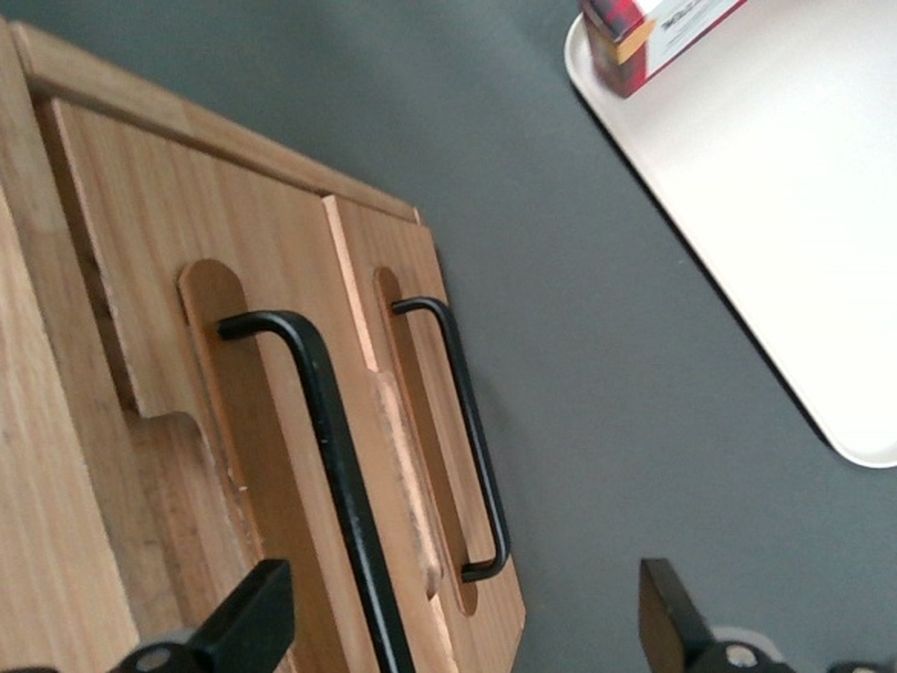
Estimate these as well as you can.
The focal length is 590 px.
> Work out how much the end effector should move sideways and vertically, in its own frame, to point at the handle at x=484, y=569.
The gripper should go 1 millimeter right and 88 millimeters down.
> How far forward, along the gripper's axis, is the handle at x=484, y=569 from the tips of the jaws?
178 millimeters more.
